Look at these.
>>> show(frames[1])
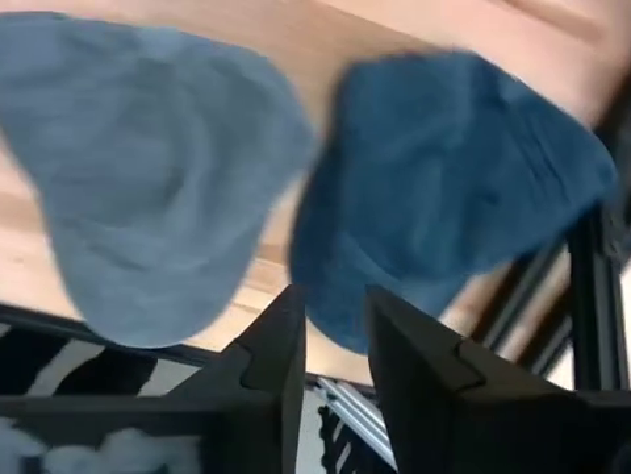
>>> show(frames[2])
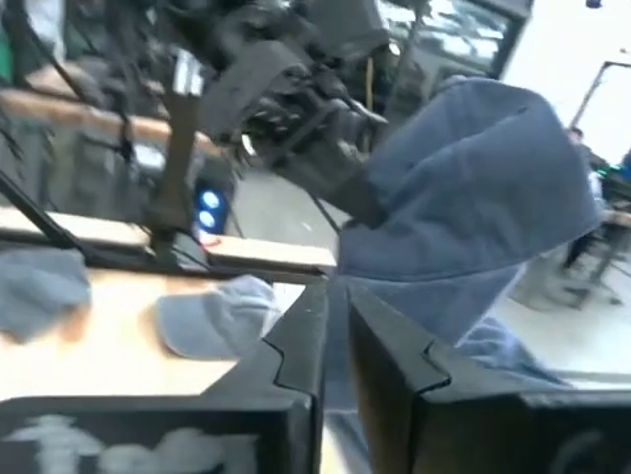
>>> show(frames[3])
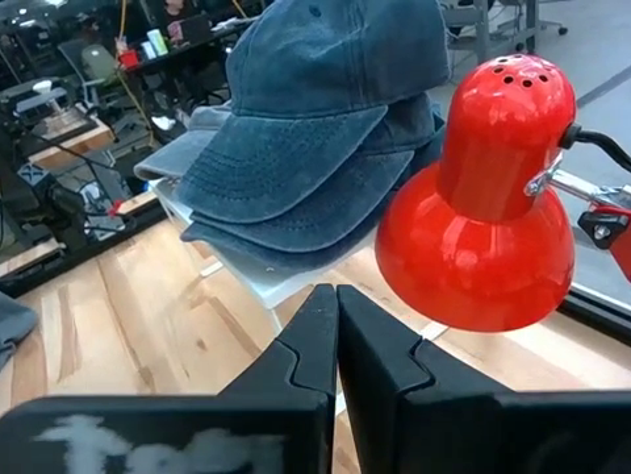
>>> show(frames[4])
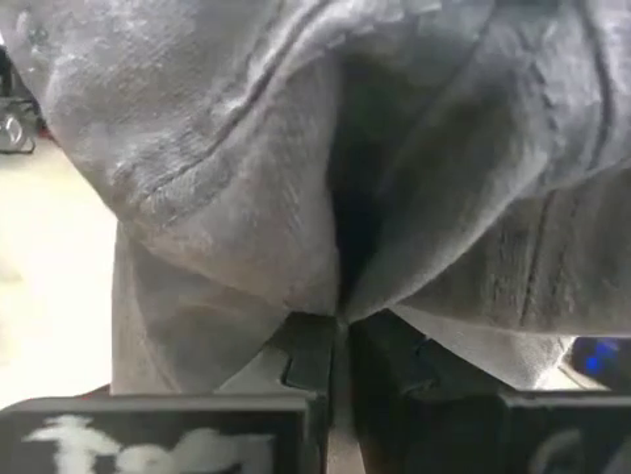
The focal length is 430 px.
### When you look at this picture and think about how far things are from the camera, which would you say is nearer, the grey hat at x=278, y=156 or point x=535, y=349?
The grey hat at x=278, y=156 is the nearer one.

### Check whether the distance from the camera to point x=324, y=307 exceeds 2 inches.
yes

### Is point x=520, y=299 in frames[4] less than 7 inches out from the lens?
yes

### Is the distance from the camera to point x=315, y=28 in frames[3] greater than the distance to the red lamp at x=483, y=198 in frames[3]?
yes

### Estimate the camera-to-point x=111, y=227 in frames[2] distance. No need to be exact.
Close to 34 inches.

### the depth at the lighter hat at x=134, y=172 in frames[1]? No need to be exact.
The lighter hat at x=134, y=172 in frames[1] sits about 10 inches away.

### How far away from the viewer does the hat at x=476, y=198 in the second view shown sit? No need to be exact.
Estimated at 9 inches.

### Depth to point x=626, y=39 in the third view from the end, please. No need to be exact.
Around 151 inches.

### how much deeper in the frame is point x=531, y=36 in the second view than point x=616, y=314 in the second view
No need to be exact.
Roughly 35 inches.

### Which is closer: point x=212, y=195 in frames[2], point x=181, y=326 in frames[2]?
I'd say point x=181, y=326 in frames[2].

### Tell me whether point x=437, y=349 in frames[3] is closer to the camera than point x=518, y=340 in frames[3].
yes

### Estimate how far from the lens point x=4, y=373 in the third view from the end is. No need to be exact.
20 inches, roughly.

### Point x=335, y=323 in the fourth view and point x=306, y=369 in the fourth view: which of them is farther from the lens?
Point x=335, y=323 in the fourth view, by depth.

